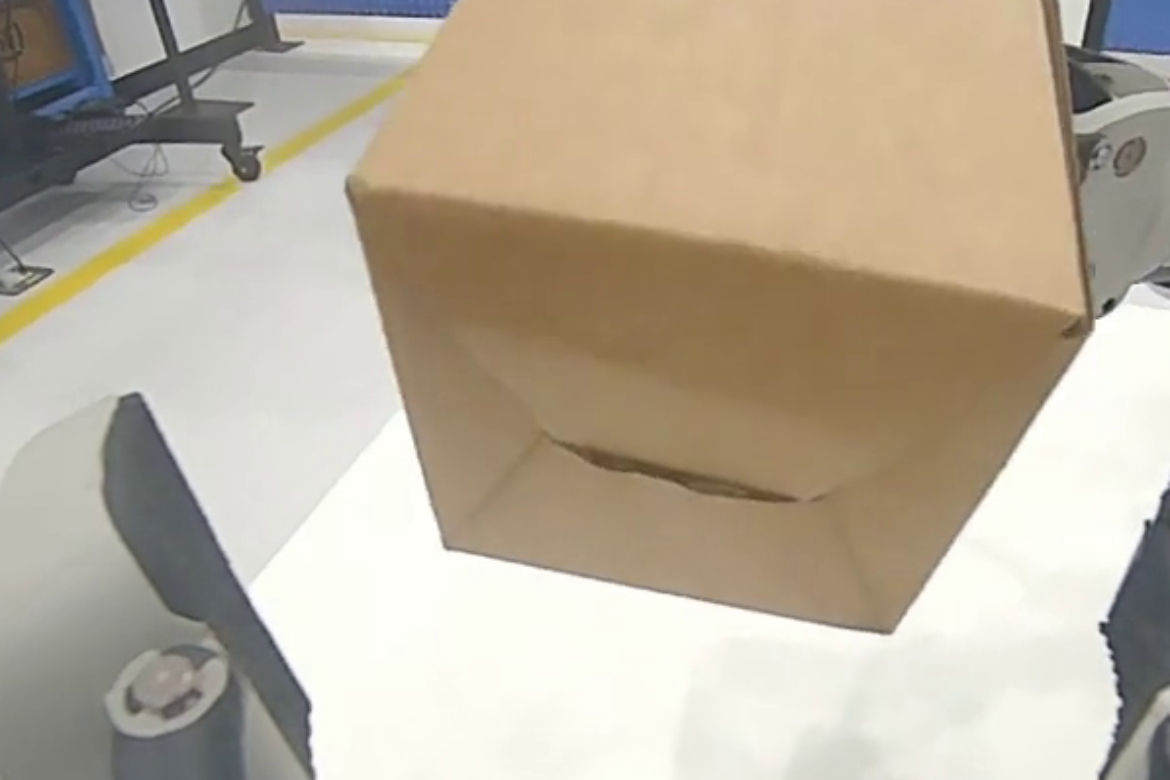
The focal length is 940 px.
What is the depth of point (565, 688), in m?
0.437
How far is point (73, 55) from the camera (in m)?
2.703
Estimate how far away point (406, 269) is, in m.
0.103
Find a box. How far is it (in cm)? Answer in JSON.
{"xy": [720, 234], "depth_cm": 9.4}
